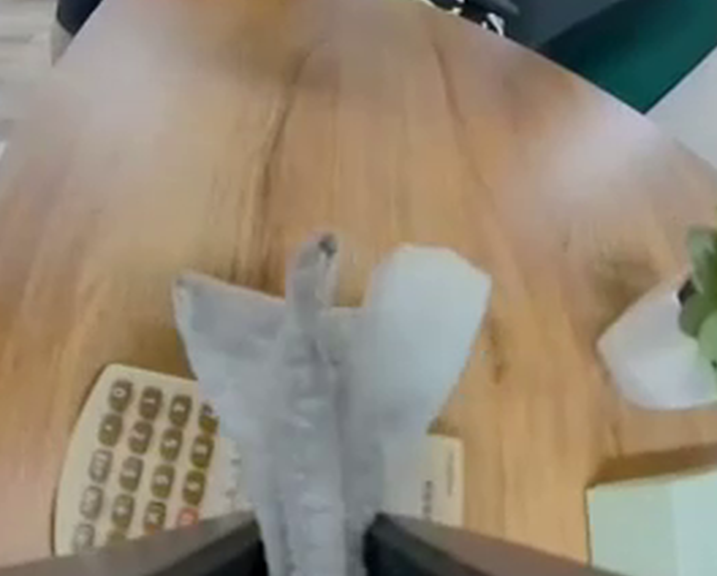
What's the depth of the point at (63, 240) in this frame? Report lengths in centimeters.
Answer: 16.0
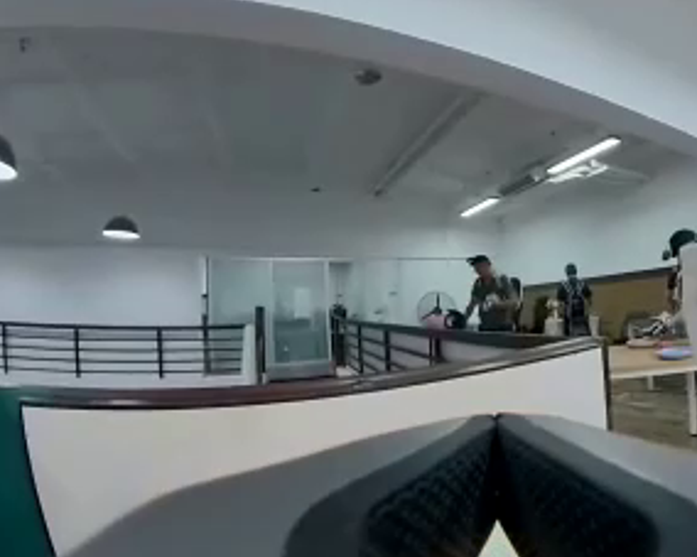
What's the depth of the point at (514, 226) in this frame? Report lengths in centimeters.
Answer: 520.7
